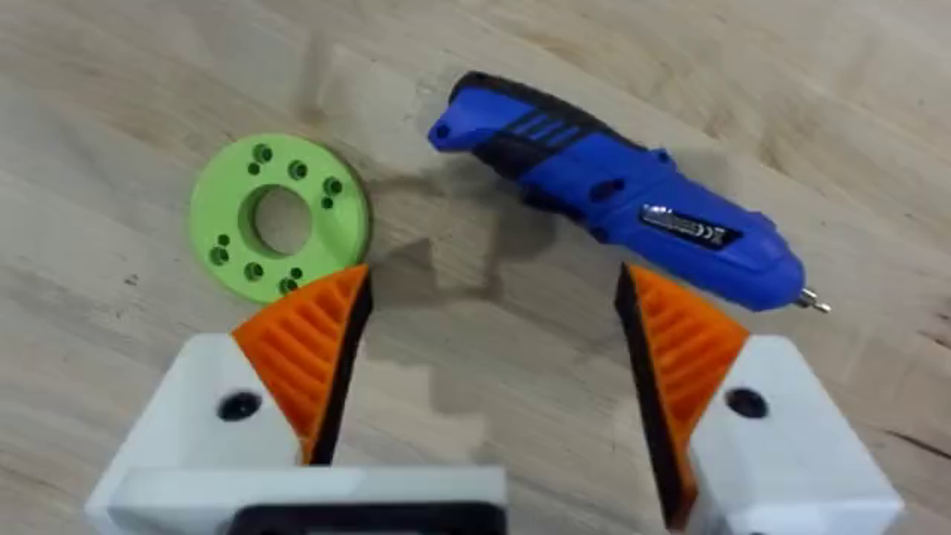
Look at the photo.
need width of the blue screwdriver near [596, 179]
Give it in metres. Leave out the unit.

0.050

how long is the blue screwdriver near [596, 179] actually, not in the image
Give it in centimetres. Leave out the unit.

18.5

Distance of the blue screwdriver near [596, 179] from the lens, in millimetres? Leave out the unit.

251

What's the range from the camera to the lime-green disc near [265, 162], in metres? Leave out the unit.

0.267

